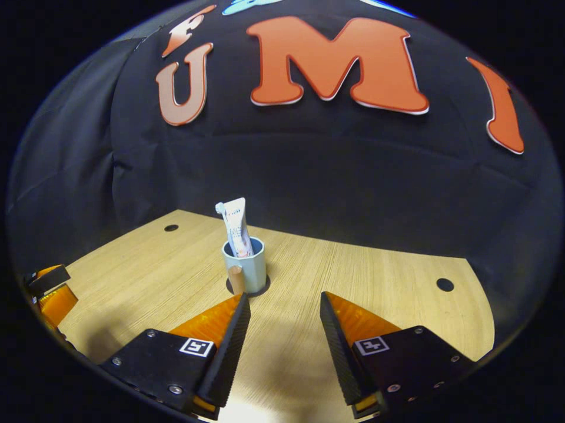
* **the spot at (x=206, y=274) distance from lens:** 37.9 cm
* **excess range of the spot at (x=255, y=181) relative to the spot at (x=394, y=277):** 13.2 cm
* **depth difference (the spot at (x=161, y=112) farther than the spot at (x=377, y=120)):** 15.5 cm
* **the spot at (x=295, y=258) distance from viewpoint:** 44.8 cm
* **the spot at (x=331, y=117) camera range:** 32.5 cm
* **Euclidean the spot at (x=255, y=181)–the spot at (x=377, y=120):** 34.2 cm
